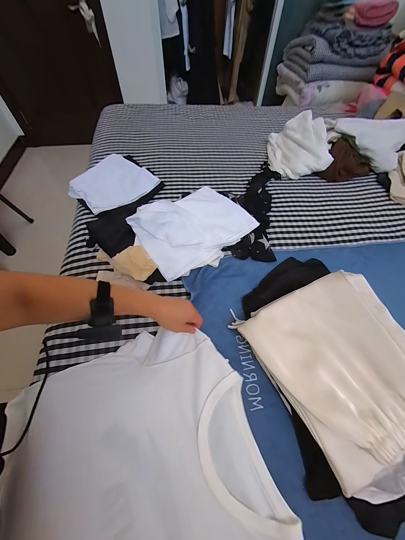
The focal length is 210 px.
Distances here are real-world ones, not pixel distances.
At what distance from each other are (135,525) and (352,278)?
24.06 inches

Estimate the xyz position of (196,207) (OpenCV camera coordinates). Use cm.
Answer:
(-2.0, -20.5, 69.4)

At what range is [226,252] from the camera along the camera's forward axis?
2.208 ft

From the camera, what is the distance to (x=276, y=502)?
329 mm

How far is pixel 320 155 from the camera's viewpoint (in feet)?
2.845

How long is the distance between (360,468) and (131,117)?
150.4 cm

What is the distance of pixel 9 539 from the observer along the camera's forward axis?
31.0 cm

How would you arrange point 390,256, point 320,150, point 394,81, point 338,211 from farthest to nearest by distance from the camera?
point 394,81
point 320,150
point 338,211
point 390,256

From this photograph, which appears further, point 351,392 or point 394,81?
point 394,81

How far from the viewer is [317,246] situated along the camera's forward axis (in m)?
0.700

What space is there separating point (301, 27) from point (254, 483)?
2.978 metres

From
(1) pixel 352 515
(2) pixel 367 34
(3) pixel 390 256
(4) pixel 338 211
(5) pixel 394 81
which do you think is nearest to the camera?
(1) pixel 352 515

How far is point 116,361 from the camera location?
0.462m

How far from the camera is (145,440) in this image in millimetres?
374

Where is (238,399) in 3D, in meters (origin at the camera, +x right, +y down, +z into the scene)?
(0.066, 0.241, 0.394)

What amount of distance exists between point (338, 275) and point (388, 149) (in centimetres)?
77.2

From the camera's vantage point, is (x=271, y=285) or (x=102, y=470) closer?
(x=102, y=470)

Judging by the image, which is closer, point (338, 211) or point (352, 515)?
point (352, 515)

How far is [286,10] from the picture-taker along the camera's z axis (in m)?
1.813

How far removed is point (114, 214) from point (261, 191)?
0.533m

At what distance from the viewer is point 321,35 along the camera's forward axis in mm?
1552

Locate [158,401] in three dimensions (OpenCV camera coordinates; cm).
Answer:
(-8.4, 25.2, 40.5)

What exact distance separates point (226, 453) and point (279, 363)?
180 millimetres
